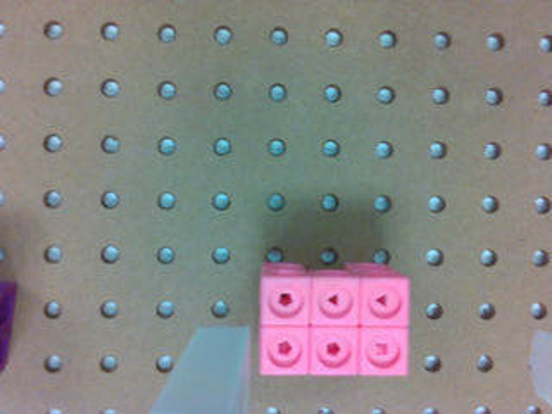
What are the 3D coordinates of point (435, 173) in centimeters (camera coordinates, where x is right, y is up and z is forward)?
(7.1, 1.4, 23.7)

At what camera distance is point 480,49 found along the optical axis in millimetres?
237

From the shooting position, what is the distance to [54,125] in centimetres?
22.9

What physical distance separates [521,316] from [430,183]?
7.3 centimetres

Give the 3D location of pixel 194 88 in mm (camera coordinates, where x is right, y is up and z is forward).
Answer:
(-36, 51, 232)

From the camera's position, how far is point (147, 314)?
0.23 metres

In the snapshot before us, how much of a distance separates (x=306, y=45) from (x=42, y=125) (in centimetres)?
11.9

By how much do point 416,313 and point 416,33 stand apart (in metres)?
0.12

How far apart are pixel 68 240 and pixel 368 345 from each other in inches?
5.26

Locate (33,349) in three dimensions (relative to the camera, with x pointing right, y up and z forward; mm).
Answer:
(-105, -62, 230)

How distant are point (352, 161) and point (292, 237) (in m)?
0.04

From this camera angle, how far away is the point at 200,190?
0.762 feet

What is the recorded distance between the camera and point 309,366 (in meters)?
0.20

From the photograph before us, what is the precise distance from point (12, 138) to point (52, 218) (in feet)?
0.12

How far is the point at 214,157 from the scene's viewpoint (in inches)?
9.15

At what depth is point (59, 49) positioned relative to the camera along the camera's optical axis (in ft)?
0.75

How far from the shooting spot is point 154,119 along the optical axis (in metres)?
0.23

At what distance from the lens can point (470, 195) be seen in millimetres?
238
